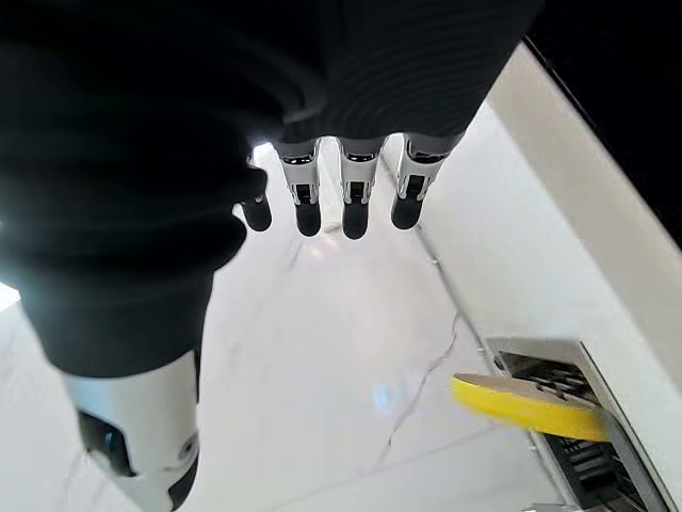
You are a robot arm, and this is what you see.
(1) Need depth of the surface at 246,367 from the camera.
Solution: approx. 28.5 in
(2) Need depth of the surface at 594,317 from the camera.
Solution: approx. 9.1 in
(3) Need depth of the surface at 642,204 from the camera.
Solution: approx. 7.5 in
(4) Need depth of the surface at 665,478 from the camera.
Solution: approx. 8.6 in
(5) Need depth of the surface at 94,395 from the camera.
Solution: approx. 2.6 in
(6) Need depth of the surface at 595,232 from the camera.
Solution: approx. 7.9 in
